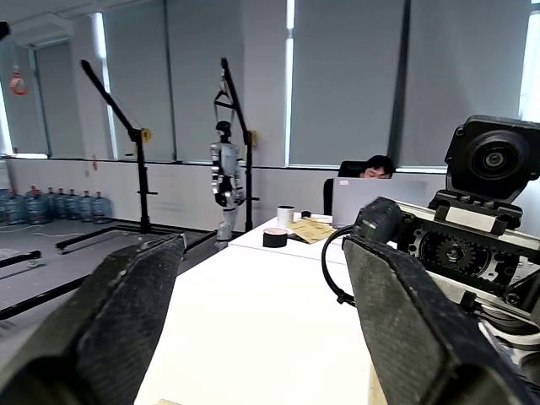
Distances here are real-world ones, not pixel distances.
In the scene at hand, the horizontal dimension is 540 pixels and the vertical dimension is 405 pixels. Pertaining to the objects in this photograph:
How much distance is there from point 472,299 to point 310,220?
85.6 centimetres

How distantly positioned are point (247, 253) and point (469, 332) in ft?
2.368

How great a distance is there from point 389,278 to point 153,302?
66 mm

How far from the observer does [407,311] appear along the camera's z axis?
0.060 m

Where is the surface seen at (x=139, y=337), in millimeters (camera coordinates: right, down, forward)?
(-34, 31, 67)

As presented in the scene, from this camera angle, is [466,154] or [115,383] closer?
[115,383]

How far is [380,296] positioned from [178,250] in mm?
69

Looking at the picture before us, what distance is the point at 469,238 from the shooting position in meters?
0.160

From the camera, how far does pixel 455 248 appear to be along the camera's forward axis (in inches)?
6.47

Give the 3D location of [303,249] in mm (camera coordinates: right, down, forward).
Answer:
(107, 93, 826)

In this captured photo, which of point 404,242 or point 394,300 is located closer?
point 394,300

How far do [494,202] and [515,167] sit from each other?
25mm

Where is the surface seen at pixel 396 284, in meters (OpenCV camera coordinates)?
(0.032, 0.016, 0.065)

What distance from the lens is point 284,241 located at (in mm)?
828

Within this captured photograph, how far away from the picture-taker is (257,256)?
75.5 cm

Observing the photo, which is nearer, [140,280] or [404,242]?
[140,280]

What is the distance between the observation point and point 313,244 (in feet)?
2.849

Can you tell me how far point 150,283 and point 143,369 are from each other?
22 mm

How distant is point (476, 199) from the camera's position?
0.171m

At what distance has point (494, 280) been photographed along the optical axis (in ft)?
0.510

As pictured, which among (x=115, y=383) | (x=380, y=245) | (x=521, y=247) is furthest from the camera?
(x=521, y=247)

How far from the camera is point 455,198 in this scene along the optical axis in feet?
0.567

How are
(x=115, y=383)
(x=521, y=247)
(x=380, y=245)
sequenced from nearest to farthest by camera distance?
(x=115, y=383) → (x=380, y=245) → (x=521, y=247)
